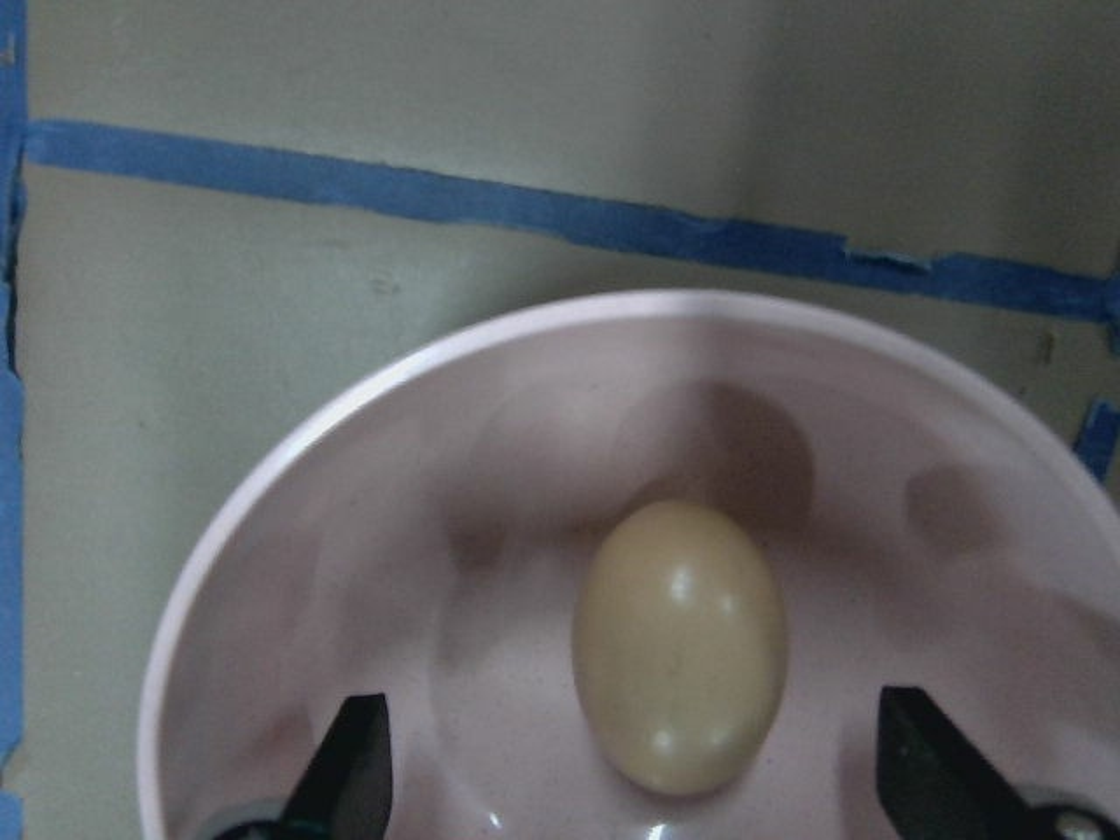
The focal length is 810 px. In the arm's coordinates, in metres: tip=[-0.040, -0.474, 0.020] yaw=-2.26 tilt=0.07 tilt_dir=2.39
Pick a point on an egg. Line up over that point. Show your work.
Egg: pixel (681, 650)
Going straight down, the gripper lands at: (627, 714)
Gap right in the image ≈ 0.009 m
Gap up in the image ≈ 0.019 m
Image right, in the arm's axes = (cos(yaw), sin(yaw)) = (cos(-2.26), sin(-2.26)) = (-0.636, -0.772)
Image up, in the arm's axes = (-sin(yaw), cos(yaw)) = (0.772, -0.636)
Move = gap right * image right + gap up * image up = 0.009 * (-0.636, -0.772) + 0.019 * (0.772, -0.636) = (0.009, -0.019) m
Target = tip + move = (-0.040, -0.474) + (0.009, -0.019) = (-0.031, -0.493) m
Distance to move = sqrt(0.009^2 + (-0.019)^2) = 0.021 m
Lined up before the move (within 0.02 m)? 0.021 >= 0.02, so no
